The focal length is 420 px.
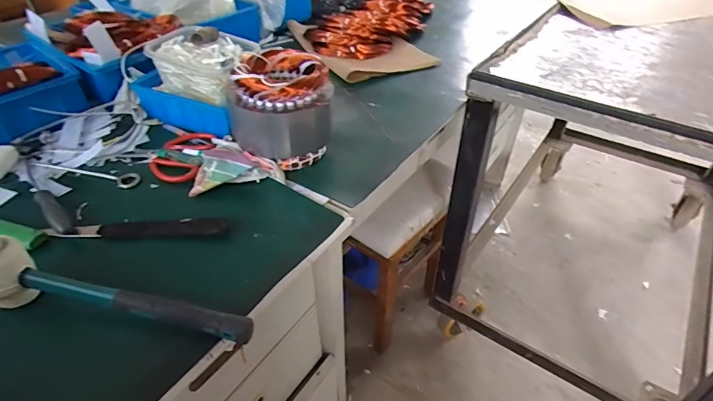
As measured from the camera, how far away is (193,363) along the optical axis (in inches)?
15.58

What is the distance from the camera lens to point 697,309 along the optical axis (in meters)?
1.022

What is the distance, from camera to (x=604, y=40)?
2.730 feet

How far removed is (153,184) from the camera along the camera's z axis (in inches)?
22.96

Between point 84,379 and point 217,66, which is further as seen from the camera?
point 217,66

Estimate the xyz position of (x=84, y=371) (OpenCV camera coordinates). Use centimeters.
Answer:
(-29.6, 18.7, 45.7)

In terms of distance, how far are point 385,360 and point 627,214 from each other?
108.0 centimetres

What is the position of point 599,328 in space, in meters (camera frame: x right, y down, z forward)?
(0.714, 0.376, 1.232)

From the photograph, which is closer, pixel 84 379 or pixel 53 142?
pixel 84 379

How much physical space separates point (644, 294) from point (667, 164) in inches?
21.13

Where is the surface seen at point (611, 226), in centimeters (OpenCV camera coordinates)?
(93.1, 9.5, 153.2)

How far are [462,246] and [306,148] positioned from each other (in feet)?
1.573

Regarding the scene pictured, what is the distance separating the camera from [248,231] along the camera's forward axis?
20.53 inches

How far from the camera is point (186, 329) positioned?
0.418 meters

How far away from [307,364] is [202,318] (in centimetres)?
37.6

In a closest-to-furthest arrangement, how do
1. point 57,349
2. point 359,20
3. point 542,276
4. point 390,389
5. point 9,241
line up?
point 9,241
point 57,349
point 359,20
point 390,389
point 542,276

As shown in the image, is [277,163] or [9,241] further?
[277,163]

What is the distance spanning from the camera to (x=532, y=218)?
5.207 ft

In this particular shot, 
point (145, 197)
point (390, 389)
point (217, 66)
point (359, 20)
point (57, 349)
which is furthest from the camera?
point (390, 389)

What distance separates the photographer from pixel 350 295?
46.84 inches

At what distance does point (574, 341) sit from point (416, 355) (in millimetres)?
464

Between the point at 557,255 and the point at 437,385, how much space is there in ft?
2.254

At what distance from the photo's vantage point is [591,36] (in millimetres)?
847
